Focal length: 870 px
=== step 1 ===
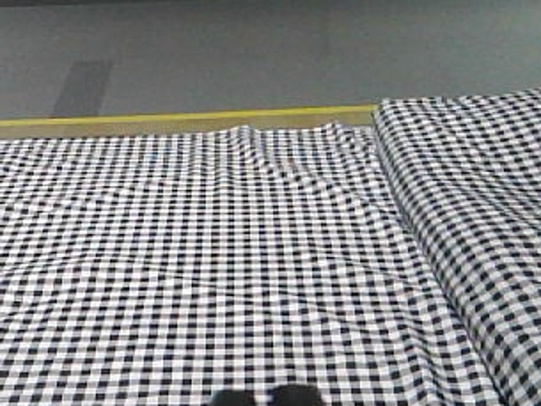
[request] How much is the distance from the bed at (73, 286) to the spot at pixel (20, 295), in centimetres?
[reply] 6.1
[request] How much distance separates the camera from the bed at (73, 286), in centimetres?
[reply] 102.7
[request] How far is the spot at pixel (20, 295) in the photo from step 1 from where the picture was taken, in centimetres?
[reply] 101.5
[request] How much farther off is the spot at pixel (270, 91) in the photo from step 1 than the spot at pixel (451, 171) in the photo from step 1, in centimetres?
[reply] 205.4
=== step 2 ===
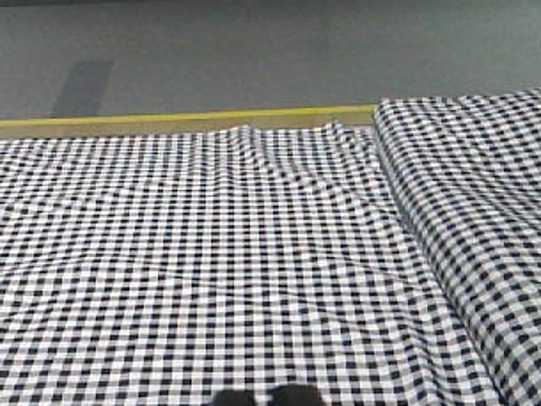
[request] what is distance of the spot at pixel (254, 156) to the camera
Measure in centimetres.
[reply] 137.2
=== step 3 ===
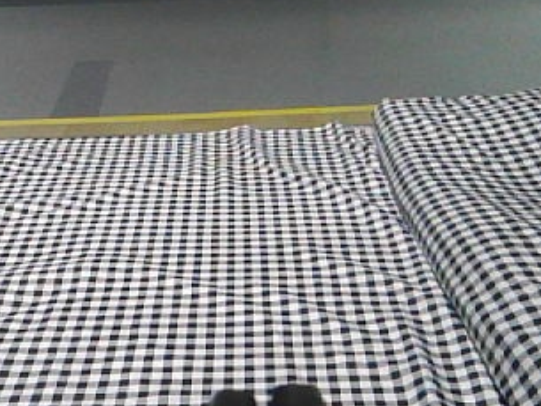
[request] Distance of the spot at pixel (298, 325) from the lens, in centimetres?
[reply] 94.3
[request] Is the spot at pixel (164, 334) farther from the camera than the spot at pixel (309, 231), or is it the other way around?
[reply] spot at pixel (309, 231)
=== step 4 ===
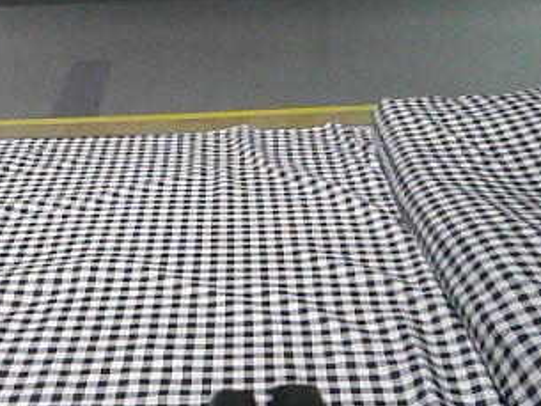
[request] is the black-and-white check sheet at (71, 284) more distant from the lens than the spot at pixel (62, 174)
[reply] no
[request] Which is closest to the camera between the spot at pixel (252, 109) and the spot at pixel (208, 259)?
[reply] spot at pixel (208, 259)
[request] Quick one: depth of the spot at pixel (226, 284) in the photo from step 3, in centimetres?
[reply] 102.5
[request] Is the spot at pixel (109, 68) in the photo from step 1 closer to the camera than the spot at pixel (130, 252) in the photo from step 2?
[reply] no
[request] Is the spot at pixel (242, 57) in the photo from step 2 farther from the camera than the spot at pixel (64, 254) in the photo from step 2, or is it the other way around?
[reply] spot at pixel (242, 57) in the photo from step 2
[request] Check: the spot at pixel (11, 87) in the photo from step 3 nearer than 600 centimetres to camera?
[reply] yes
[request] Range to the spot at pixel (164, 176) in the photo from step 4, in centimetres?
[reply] 131.4
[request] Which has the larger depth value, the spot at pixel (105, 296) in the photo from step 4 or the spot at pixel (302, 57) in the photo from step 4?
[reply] spot at pixel (302, 57) in the photo from step 4
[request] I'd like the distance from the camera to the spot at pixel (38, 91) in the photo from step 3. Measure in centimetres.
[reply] 329.4
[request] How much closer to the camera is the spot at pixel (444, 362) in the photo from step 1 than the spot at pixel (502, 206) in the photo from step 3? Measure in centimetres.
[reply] 16.8
